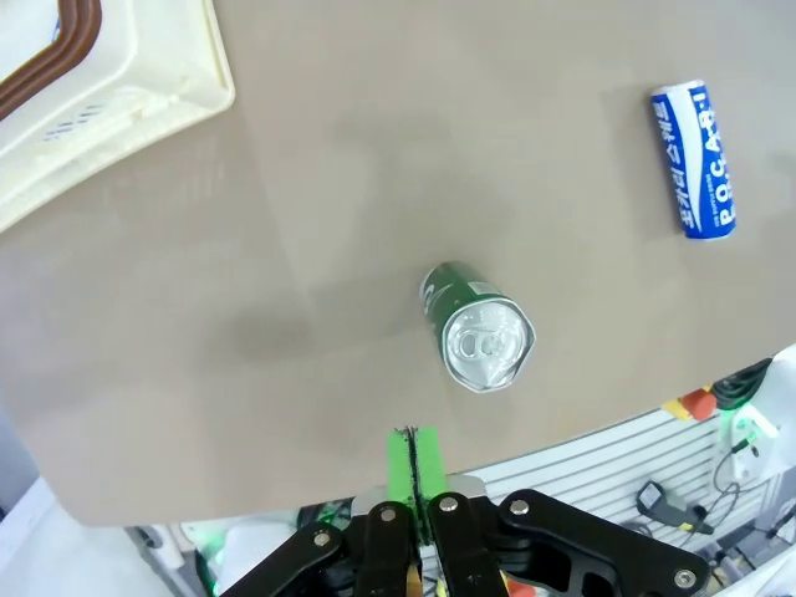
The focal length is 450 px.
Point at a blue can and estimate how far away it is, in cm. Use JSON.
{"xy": [697, 157], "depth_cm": 30.2}
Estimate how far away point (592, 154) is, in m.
0.34
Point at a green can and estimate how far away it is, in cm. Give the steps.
Pixel: (478, 330)
Edges: (443, 363), (498, 291)
Size in the image = √((498 − 443)² + (363 − 291)²) = 91 px
Physical size ≈ 4.8 cm
Depth = focal length × physical size / size in the image = 450 × 4.8 / 91 = 23.7 cm
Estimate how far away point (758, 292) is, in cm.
40.5
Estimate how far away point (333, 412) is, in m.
0.38
